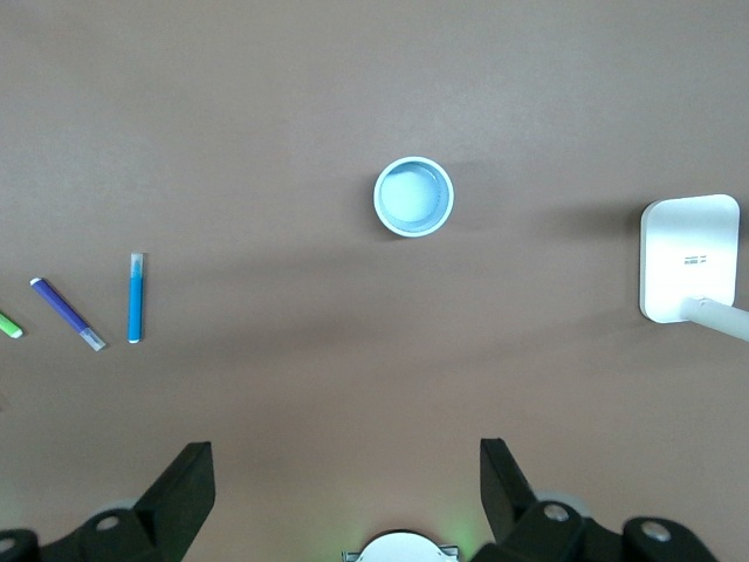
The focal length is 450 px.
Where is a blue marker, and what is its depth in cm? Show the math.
Location: (42, 287)
Edges: (33, 278), (102, 347)
Apparent size = √((102 − 33)² + (347 − 278)²) = 98 px
Real size ≈ 13.3 cm
Depth = focal length × real size ÷ apparent size = 450 × 13.3 ÷ 98 = 61.1 cm
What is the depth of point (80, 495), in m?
0.72
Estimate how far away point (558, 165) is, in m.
0.59
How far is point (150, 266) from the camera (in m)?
0.64
